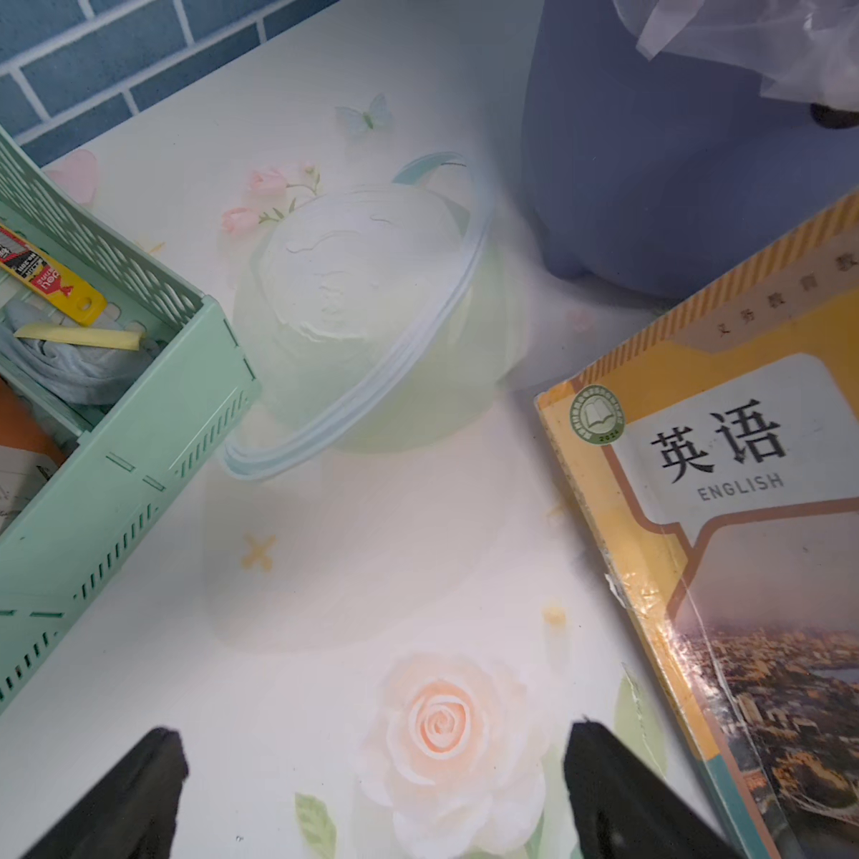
Along the tool axis, the book at (855, 618) sits beyond the tool tip by 70 mm.
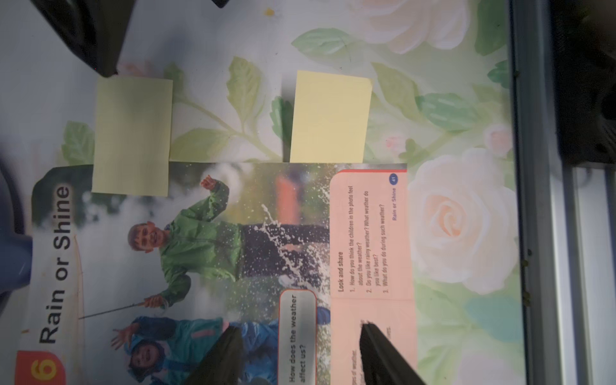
Along the tool axis, the pale yellow sticky note at (133, 100) sits beyond the tool tip by 121 mm.
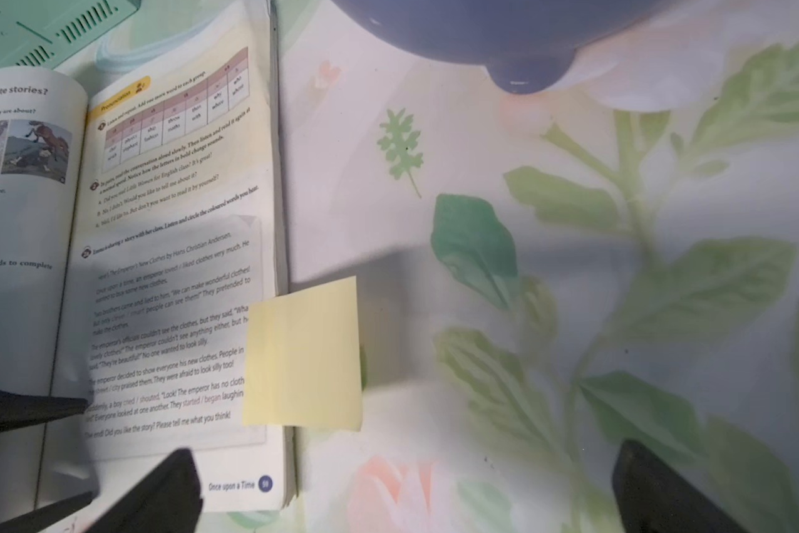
Along the tool axis, the book at (111, 242) sits beyond the tool tip by 173 mm.
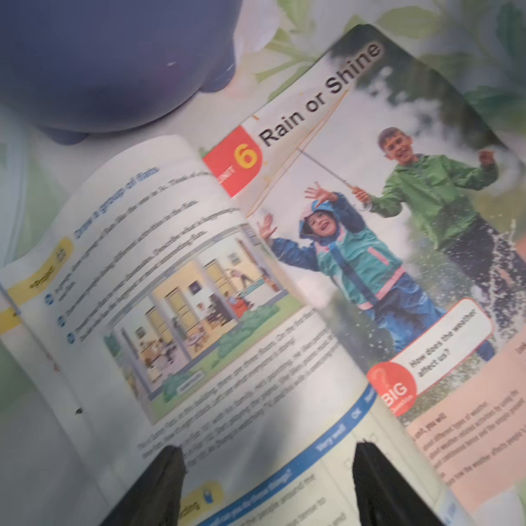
Along the tool axis, the book sits beyond the tool tip by 88 mm.
